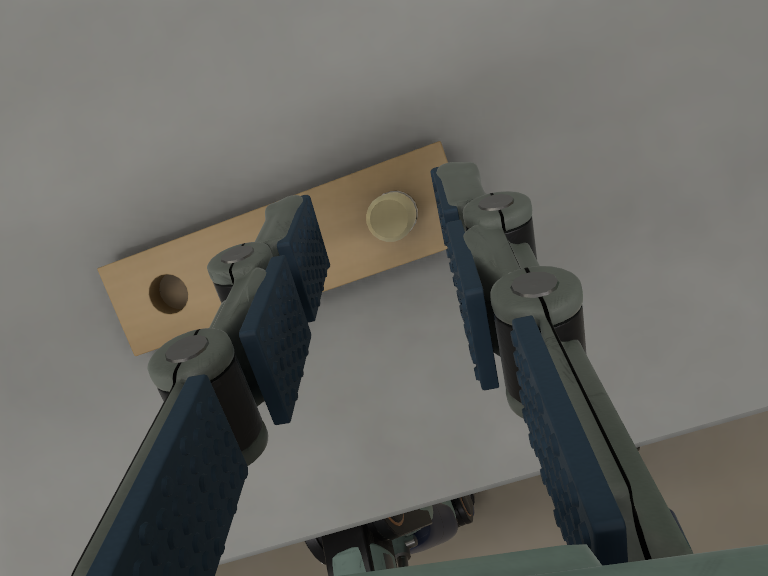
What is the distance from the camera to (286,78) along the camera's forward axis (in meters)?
0.25

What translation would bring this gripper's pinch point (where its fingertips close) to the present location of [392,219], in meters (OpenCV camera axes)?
(0.005, -0.013, 0.043)

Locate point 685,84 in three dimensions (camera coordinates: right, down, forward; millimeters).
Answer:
(115, -77, 239)

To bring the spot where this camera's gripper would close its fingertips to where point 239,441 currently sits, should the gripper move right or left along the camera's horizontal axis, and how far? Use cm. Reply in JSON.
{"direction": "left", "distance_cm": 2.6}

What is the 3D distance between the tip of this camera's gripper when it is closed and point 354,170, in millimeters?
95

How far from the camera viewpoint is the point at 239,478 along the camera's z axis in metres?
0.12

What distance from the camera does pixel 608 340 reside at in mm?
259

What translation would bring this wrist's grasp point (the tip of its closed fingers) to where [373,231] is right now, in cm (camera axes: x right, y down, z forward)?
(-0.2, -0.9, 4.5)

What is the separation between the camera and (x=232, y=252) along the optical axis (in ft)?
0.51

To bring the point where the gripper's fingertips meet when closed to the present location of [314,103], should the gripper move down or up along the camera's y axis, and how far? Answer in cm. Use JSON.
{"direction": "up", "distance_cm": 6.4}

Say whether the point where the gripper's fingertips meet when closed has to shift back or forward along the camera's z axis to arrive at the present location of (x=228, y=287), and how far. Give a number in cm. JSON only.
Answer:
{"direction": "back", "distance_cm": 2.1}

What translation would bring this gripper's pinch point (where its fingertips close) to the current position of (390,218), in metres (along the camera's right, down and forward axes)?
(0.004, -0.013, 0.043)

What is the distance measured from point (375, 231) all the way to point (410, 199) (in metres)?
0.03

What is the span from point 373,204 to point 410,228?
15mm

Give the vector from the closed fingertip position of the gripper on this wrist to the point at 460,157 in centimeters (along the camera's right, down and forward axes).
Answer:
(3.3, -4.2, 8.2)

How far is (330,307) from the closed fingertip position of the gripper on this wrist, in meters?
0.10

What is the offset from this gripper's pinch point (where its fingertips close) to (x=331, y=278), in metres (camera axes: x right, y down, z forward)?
(-0.019, 0.007, 0.081)

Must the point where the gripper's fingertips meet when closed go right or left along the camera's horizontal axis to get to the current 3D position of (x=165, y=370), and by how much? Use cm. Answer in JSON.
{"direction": "left", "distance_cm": 3.8}

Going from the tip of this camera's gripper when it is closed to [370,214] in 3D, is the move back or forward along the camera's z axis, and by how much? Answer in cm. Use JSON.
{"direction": "forward", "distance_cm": 4.3}

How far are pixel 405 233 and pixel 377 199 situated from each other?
1.5 centimetres
